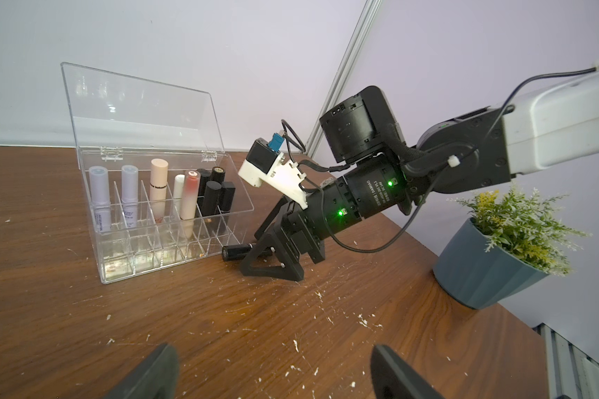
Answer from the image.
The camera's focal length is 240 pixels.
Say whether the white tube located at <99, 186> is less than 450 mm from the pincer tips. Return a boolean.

True

